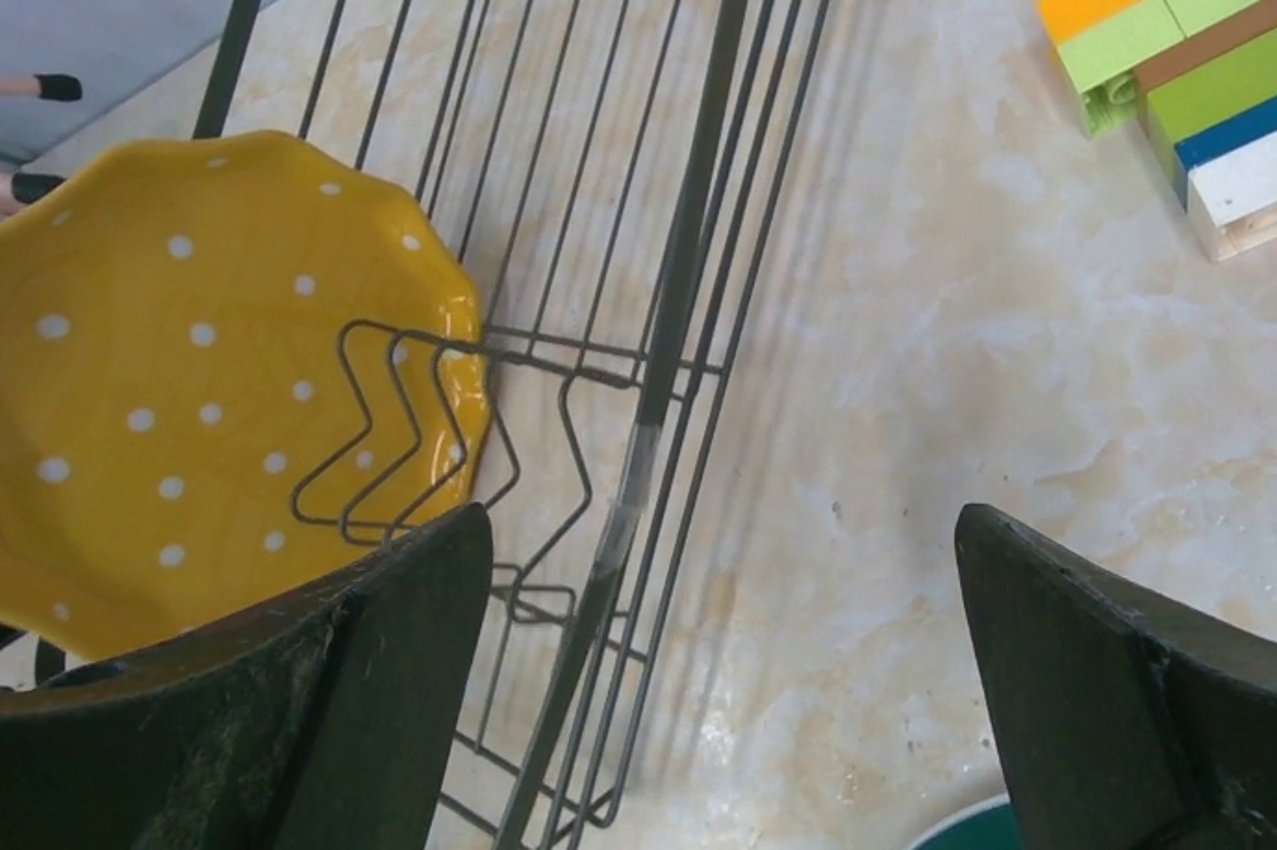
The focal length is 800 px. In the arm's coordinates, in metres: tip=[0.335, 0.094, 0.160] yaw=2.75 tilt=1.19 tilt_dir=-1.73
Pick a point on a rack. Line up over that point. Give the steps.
Rack: at (599, 221)
Where the gripper would land: (936, 567)
Offset right in the picture ~ -0.146 m
Offset up in the picture ~ 0.162 m
Picture right, in the arm's axes = (cos(yaw), sin(yaw)) = (cos(2.75), sin(2.75)) = (-0.924, 0.382)
Picture up, in the arm's axes = (-sin(yaw), cos(yaw)) = (-0.382, -0.924)
Move = offset right * picture right + offset up * picture up = -0.146 * (-0.924, 0.382) + 0.162 * (-0.382, -0.924) = (0.073, -0.205) m
New position = tip + move = (0.335, 0.094) + (0.073, -0.205) = (0.408, -0.111) m
Distance to move = sqrt(0.073**2 + (-0.205)**2) = 0.218 m
Already lined up (within 0.02 m)? 0.218 >= 0.02, so no
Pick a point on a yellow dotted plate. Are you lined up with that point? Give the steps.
Yellow dotted plate: at (164, 293)
Where the gripper would land: (936, 567)
Offset right in the picture ~ -0.207 m
Offset up in the picture ~ 0.084 m
Picture right, in the arm's axes = (cos(yaw), sin(yaw)) = (cos(2.75), sin(2.75)) = (-0.924, 0.382)
Picture up, in the arm's axes = (-sin(yaw), cos(yaw)) = (-0.382, -0.924)
Move = offset right * picture right + offset up * picture up = -0.207 * (-0.924, 0.382) + 0.084 * (-0.382, -0.924) = (0.159, -0.157) m
New position = tip + move = (0.335, 0.094) + (0.159, -0.157) = (0.494, -0.063) m
Distance to move = sqrt(0.159**2 + (-0.157)**2) = 0.223 m
Lined up (within 0.02 m)? 0.223 >= 0.02, so no
